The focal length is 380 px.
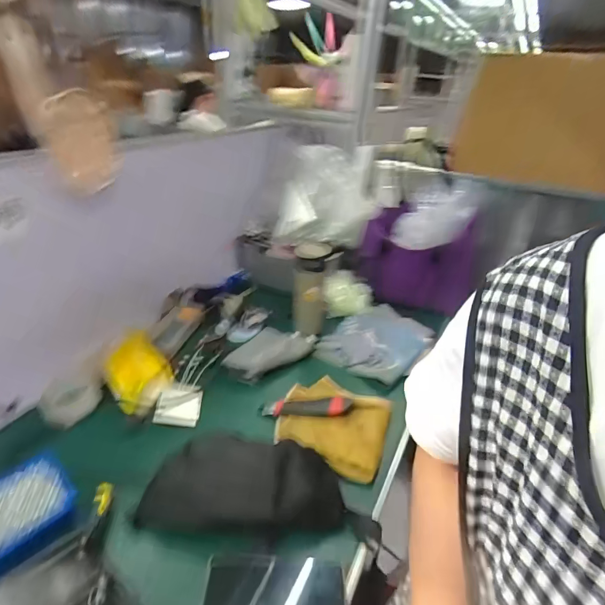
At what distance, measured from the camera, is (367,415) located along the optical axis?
67.0cm

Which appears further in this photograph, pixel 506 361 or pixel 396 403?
pixel 396 403

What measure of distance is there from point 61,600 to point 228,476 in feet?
0.641

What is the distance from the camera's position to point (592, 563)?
0.171 m

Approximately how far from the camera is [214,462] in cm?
49.4

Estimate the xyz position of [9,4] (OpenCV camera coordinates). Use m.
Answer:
(-0.439, -0.447, 0.571)

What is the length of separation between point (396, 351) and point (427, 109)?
197.5cm

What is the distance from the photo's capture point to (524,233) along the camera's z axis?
0.947m

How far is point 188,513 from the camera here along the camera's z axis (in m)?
0.471

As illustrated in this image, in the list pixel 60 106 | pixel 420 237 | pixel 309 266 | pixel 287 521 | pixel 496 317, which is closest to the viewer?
pixel 496 317

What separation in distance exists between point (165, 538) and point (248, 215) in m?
0.819

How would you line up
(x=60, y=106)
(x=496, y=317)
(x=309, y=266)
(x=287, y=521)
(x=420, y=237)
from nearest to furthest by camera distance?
(x=496, y=317), (x=287, y=521), (x=60, y=106), (x=309, y=266), (x=420, y=237)

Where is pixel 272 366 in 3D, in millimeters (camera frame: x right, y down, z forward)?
(-62, 132, 780)

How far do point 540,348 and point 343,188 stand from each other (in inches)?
31.94

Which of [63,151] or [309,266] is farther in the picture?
[309,266]

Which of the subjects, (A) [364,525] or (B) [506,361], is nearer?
(B) [506,361]

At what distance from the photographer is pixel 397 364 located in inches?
31.29

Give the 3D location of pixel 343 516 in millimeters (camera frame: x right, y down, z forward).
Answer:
(56, 293, 523)

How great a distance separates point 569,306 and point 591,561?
118mm

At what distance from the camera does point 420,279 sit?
0.905 m

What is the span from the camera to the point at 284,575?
45.9 cm

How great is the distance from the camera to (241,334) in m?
0.896

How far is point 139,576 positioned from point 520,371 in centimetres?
52.3
